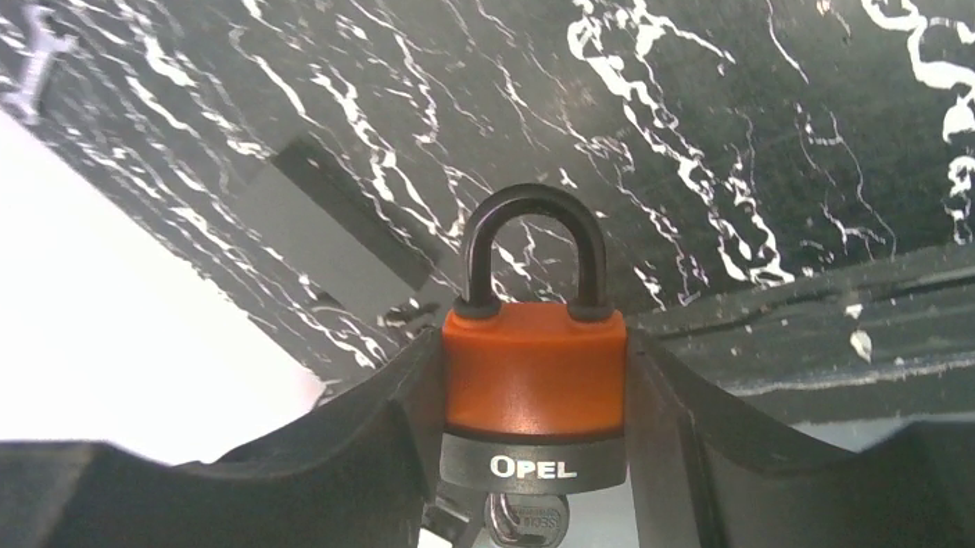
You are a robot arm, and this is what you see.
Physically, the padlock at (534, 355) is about 2.8 inches in length.
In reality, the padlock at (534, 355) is 1.6 inches wide.
